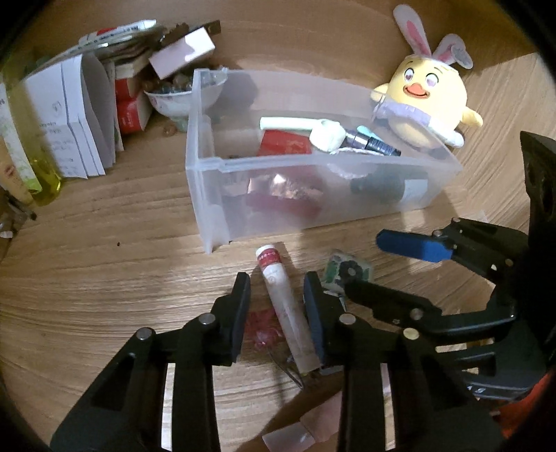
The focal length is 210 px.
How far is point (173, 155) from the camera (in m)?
0.195
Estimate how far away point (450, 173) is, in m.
0.159
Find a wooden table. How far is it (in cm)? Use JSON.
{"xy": [104, 278], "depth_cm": 11.4}
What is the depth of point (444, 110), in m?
0.217
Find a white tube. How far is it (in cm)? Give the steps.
Location: (286, 309)
Endpoints: (275, 314), (299, 305)
Span in the image = √((299 − 275)² + (314 − 305)²) = 26 px
Actual span ≈ 1.5 cm
Depth = focal length × actual span / span in the image = 210 × 1.5 / 26 = 12.1 cm
